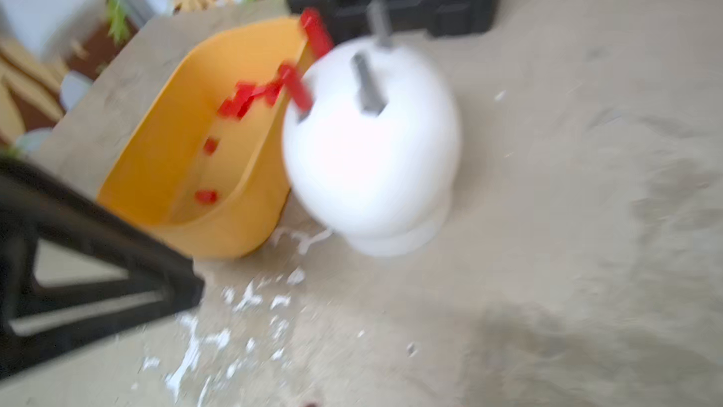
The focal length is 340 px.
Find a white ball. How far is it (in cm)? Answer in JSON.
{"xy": [372, 167], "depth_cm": 17.7}
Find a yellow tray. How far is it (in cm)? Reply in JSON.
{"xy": [163, 167], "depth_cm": 34.9}
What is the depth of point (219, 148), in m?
0.383
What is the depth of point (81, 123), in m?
0.528
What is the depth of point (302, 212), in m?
0.305
